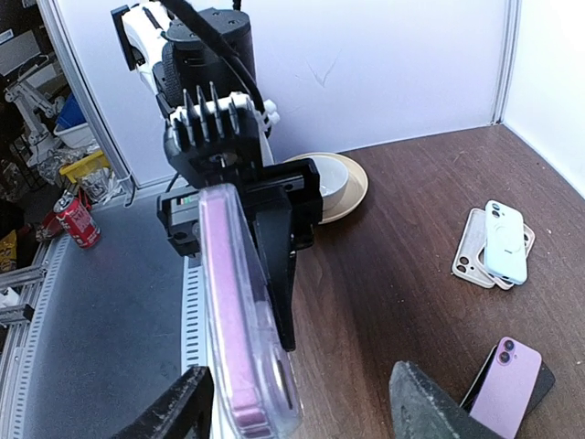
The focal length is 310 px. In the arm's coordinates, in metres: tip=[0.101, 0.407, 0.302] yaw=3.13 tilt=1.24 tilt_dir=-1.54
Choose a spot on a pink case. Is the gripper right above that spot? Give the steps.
Pink case: at (252, 374)
Spot straight below the gripper: (301, 383)
Error right in the image ~ -0.005 m
Error up in the image ~ -0.010 m, after correcting for the viewing angle (in raw pixels, the point is above the landing spot)
Image right, in the arm's axes = (cos(yaw), sin(yaw)) = (cos(3.13), sin(3.13)) = (-1.000, 0.012)
Image up, in the arm's axes = (-sin(yaw), cos(yaw)) = (-0.012, -1.000)
Move = error right * image right + error up * image up = -0.005 * (-1.000, 0.012) + (-0.010) * (-0.012, -1.000) = (0.005, 0.010) m
New position = tip + move = (0.101, 0.407) + (0.005, 0.010) = (0.106, 0.417) m
Length of the move = sqrt(0.005**2 + 0.010**2) = 0.011 m
Lined up (within 0.02 m)? 0.011 < 0.02, so yes
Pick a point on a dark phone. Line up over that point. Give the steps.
Dark phone: at (545, 381)
Spot straight below the gripper: (301, 383)
Error right in the image ~ 0.274 m
Error up in the image ~ 0.020 m
Image right, in the arm's axes = (cos(yaw), sin(yaw)) = (cos(3.13), sin(3.13)) = (-1.000, 0.012)
Image up, in the arm's axes = (-sin(yaw), cos(yaw)) = (-0.012, -1.000)
Move = error right * image right + error up * image up = 0.274 * (-1.000, 0.012) + 0.020 * (-0.012, -1.000) = (-0.274, -0.017) m
New position = tip + move = (0.101, 0.407) + (-0.274, -0.017) = (-0.173, 0.390) m
Length of the move = sqrt((-0.274)**2 + (-0.017)**2) = 0.275 m
Lined up already (within 0.02 m)? 0.275 >= 0.02, so no
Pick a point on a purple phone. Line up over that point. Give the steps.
Purple phone: at (503, 398)
Spot straight below the gripper: (301, 383)
Error right in the image ~ 0.200 m
Error up in the image ~ 0.017 m, after correcting for the viewing angle (in raw pixels, the point is below the landing spot)
Image right, in the arm's axes = (cos(yaw), sin(yaw)) = (cos(3.13), sin(3.13)) = (-1.000, 0.012)
Image up, in the arm's axes = (-sin(yaw), cos(yaw)) = (-0.012, -1.000)
Move = error right * image right + error up * image up = 0.200 * (-1.000, 0.012) + 0.017 * (-0.012, -1.000) = (-0.200, -0.015) m
New position = tip + move = (0.101, 0.407) + (-0.200, -0.015) = (-0.099, 0.392) m
Length of the move = sqrt((-0.200)**2 + (-0.015)**2) = 0.201 m
Lined up already (within 0.02 m)? 0.201 >= 0.02, so no
